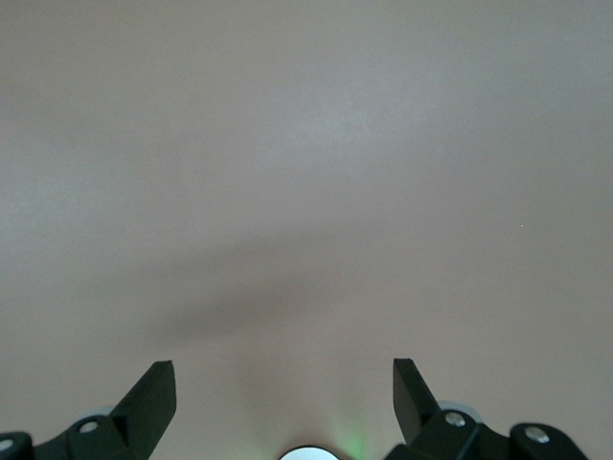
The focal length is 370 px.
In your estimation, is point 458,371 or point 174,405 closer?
point 174,405

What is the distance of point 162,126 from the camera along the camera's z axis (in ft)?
2.112

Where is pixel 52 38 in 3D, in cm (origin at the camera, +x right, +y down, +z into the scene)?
(-43.1, -32.3, 61.6)

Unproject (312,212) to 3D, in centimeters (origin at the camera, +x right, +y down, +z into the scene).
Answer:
(0.7, -3.4, 66.4)

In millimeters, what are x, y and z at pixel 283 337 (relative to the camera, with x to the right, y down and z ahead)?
(-47, 200, 696)

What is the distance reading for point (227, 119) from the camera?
641mm

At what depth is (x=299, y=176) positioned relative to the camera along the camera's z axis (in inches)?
25.79

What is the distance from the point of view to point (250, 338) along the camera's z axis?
27.47 inches

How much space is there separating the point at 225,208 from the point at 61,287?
0.344m

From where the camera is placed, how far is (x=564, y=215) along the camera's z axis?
651 mm

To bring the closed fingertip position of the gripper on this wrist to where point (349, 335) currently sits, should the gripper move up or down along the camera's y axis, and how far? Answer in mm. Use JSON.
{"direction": "down", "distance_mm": 136}

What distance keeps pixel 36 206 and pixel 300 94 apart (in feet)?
1.680

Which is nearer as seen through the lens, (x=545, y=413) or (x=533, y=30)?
(x=533, y=30)

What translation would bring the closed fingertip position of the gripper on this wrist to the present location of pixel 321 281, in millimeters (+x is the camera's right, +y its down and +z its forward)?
(34, 32, 520)

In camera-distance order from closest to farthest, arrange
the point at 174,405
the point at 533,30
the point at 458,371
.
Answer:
the point at 174,405 → the point at 533,30 → the point at 458,371

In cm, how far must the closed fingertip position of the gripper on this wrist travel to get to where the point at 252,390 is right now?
61.1

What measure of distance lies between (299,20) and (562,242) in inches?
23.65

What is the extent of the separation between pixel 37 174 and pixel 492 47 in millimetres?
814

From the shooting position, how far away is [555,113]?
2.048 feet

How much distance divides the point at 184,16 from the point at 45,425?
813 millimetres

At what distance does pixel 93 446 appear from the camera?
9.7 cm

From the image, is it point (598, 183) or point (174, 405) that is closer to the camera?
point (174, 405)

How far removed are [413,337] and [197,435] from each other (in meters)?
0.465

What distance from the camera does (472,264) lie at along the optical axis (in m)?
0.672

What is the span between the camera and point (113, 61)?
0.622m

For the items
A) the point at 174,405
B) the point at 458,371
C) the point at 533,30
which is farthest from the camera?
the point at 458,371

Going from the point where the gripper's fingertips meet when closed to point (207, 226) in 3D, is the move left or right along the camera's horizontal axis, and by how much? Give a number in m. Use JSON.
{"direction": "left", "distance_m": 0.173}
